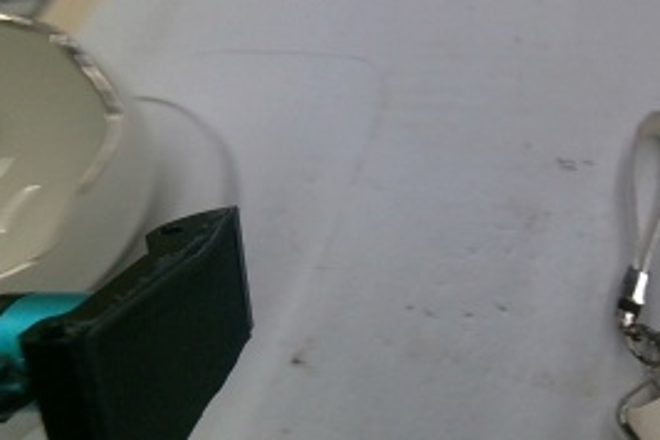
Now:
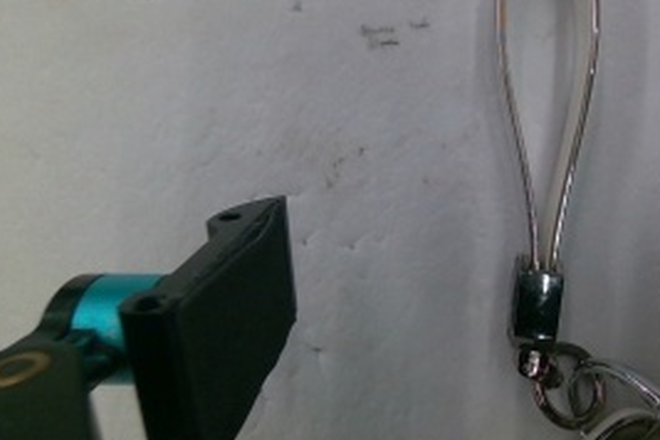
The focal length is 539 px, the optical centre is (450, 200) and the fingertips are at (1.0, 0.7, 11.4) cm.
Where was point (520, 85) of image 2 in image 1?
[636, 196]
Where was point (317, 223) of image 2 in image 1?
[516, 244]
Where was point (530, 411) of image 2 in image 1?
[621, 363]
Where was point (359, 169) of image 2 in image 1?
[544, 222]
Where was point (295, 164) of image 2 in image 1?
[511, 214]
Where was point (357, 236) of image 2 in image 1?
[537, 254]
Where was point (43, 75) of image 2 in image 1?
[394, 154]
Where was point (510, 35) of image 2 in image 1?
[635, 173]
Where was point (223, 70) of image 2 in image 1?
[483, 166]
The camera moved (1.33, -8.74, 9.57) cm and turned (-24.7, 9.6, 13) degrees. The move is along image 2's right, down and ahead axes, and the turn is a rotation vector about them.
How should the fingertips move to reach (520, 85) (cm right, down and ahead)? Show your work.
In image 1: (636, 196)
Lens distortion: small
Without the rotation = (636, 196) rotated by (24.7, -9.6, -13) degrees = (521, -82)
Parallax in y = -82 - 85 = -167 px
Pixels from centre = -82 - 200 = -282 px
Depth = (focal length * move down - pixels from centre * move ahead) / parallax = (539 * (-8.74) - (-282) * 9.57) / (-167) = (-4710.86 - (-2698.74)) / (-167) = -2012.12 / (-167) = 12.0 cm
Right of the camera = (x - centre x) * depth / focal length = (520 - 450) * 12.0 / 539 = 1.6 cm
Down from the camera = (y - centre y) * depth / focal length = (85 - 200) * 12.0 / 539 = -2.6 cm
From the fingertips = (right, down, depth) - fingertips = (1.6, -2.6, 12.0) - (1.0, 0.7, 11.4) = (0.6, -3.3, 0.6) cm
Between the fingers? no
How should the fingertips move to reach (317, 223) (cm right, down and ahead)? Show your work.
In image 1: (516, 244)
Lens distortion: small
Without the rotation = (516, 244) rotated by (24.7, -9.6, -13) degrees = (407, -1)
Parallax in y = -1 - 223 = -224 px
Pixels from centre = -1 - 200 = -201 px
Depth = (focal length * move down - pixels from centre * move ahead) / parallax = (539 * (-8.74) - (-201) * 9.57) / (-224) = (-4710.86 - (-1923.57)) / (-224) = -2787.29 / (-224) = 12.4 cm
Right of the camera = (x - centre x) * depth / focal length = (317 - 450) * 12.4 / 539 = -3.1 cm
Down from the camera = (y - centre y) * depth / focal length = (223 - 200) * 12.4 / 539 = 0.5 cm
From the fingertips = (right, down, depth) - fingertips = (-3.1, 0.5, 12.4) - (1.0, 0.7, 11.4) = (-4.1, -0.2, 1.0) cm
Between the fingers? maybe
